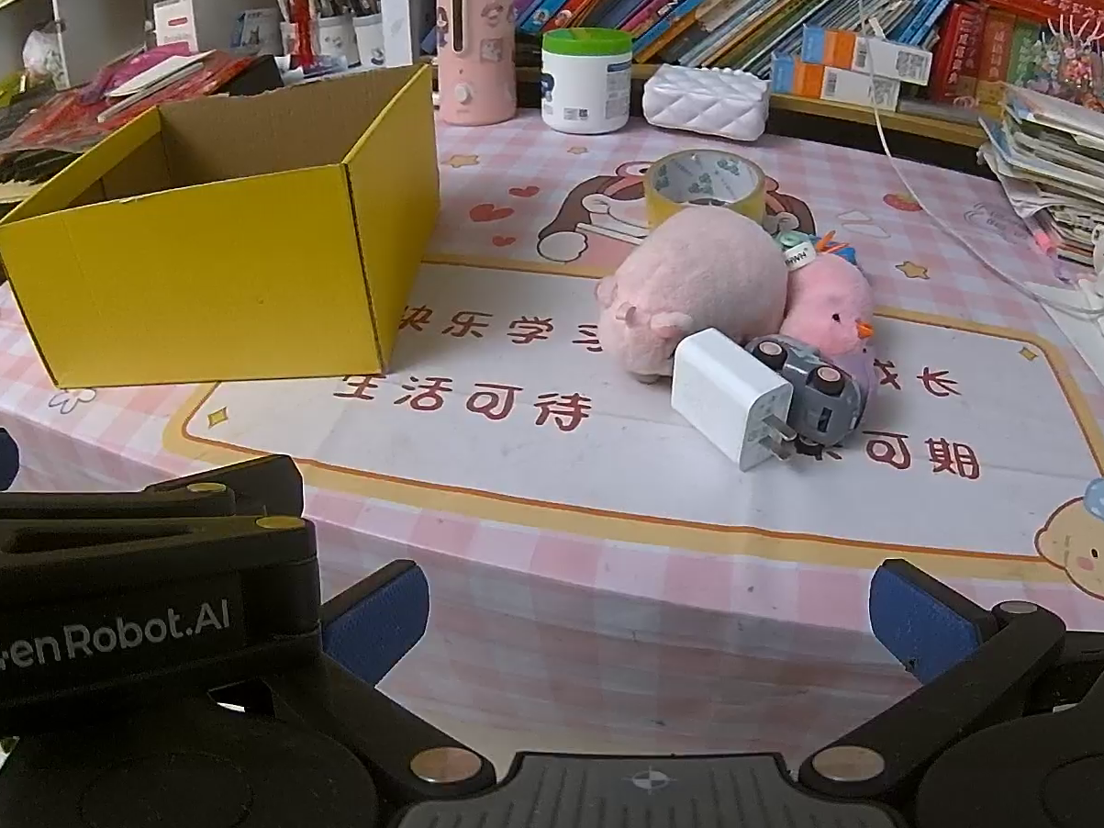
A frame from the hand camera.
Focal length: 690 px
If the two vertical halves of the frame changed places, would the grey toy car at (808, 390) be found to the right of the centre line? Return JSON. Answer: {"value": "no"}
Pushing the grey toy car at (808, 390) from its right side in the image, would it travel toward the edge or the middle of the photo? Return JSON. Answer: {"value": "the middle"}
